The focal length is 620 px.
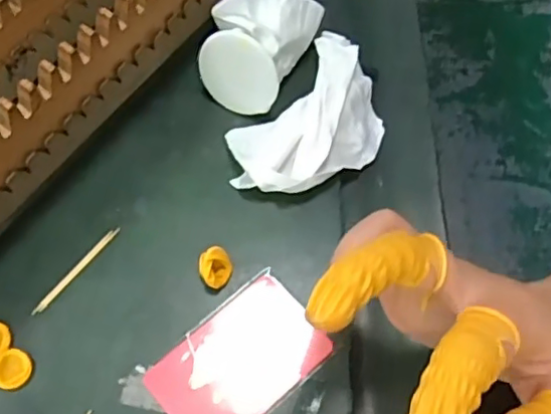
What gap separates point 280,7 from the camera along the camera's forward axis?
0.370 metres

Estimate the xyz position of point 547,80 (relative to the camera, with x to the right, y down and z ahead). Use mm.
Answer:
(572, -267, 1359)

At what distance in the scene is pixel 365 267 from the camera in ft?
0.678

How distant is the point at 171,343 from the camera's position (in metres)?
0.322

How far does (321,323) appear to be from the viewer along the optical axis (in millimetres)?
195

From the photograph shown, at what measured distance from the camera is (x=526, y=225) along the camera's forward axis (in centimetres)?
122.4

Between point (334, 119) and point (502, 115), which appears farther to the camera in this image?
point (502, 115)

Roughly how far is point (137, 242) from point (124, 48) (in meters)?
0.108

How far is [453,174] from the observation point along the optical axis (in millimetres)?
1242

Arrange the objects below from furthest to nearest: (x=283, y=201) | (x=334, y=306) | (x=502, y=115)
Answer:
(x=502, y=115)
(x=283, y=201)
(x=334, y=306)

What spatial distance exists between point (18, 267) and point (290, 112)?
7.08 inches

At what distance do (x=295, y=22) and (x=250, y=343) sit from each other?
0.624 ft

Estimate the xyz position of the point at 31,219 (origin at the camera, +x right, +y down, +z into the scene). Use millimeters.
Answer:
(-142, 7, 349)

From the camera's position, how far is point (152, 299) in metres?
0.330

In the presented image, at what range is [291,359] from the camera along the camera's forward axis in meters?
0.316

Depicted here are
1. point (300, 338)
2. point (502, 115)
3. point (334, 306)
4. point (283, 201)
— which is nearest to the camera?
point (334, 306)

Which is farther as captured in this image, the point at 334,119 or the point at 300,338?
the point at 334,119

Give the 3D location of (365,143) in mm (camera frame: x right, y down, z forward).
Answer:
(54, -39, 383)

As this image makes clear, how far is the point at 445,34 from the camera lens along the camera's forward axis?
1.376m

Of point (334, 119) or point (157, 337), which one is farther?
point (334, 119)

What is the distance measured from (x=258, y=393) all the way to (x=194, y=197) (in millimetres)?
117

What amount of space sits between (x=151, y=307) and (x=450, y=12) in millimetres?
1265

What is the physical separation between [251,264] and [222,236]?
2.3cm
